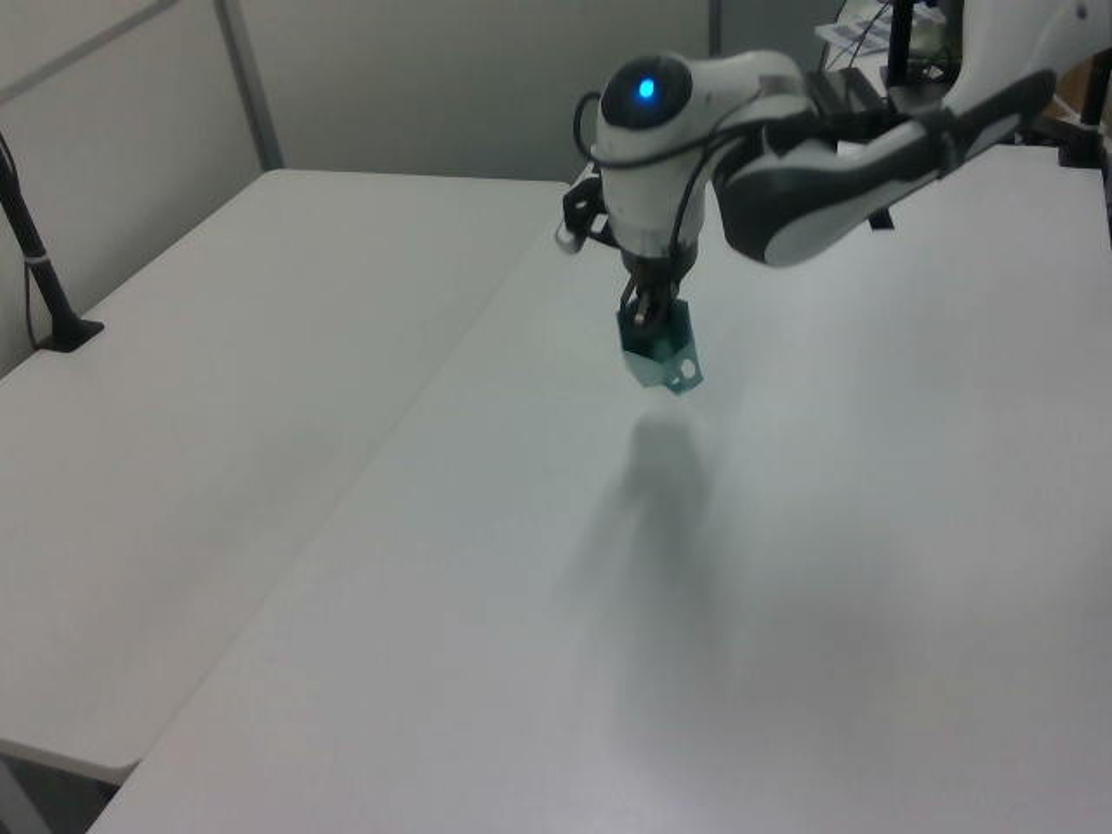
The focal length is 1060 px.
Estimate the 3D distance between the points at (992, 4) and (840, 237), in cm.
19.7
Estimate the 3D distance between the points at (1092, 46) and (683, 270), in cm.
37.3
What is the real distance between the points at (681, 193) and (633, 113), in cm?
9.5
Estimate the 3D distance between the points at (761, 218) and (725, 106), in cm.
9.6
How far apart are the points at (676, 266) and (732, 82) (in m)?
0.203
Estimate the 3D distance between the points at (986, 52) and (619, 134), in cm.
27.3
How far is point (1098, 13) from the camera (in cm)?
76.6
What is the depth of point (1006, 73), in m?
0.769
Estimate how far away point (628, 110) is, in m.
0.802
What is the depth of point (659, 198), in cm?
86.2
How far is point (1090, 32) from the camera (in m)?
0.775
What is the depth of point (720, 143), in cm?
83.5
